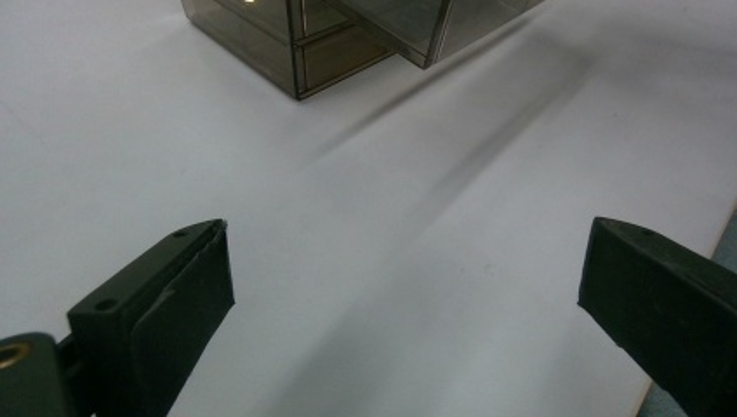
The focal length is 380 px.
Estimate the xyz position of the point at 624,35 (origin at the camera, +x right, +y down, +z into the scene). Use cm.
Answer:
(21.8, -14.8, 31.8)

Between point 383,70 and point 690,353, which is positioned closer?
point 690,353

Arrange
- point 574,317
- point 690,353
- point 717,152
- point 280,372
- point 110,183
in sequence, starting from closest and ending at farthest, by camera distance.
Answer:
1. point 690,353
2. point 280,372
3. point 574,317
4. point 110,183
5. point 717,152

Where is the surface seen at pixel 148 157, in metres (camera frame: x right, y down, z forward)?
(-0.117, -0.027, 0.199)

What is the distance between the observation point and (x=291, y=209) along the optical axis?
185 mm

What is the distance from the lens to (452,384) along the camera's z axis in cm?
14.1

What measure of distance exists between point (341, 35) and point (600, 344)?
0.208m

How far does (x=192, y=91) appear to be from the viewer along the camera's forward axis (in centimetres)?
23.4

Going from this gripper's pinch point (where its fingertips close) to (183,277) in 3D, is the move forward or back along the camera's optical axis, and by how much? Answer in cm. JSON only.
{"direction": "back", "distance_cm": 4.1}

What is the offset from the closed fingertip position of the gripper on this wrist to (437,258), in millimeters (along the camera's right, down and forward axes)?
(22, 15, 60)

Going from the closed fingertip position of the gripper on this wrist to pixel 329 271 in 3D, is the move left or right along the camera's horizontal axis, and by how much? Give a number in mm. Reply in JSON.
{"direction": "left", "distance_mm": 27}

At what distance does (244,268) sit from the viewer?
0.164 metres

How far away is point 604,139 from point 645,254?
0.201 m

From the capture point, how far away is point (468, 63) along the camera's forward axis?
27.5 cm

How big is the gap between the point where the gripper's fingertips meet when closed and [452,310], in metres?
0.063

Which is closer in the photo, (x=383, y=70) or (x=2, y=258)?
(x=2, y=258)

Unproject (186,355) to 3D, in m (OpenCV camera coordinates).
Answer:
(-0.035, 0.028, 0.073)

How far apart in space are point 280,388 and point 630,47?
0.357 meters

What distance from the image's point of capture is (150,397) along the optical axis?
6.2 centimetres

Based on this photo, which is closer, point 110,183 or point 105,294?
point 105,294

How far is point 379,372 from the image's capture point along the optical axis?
14.2 cm

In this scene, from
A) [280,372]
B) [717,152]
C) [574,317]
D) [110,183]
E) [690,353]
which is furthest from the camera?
[717,152]

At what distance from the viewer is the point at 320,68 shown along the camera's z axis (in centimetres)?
23.0

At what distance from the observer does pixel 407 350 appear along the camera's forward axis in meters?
0.148

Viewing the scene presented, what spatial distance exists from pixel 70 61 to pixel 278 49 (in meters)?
0.145

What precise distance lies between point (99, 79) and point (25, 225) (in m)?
0.112

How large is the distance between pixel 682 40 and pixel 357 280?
1.178 feet
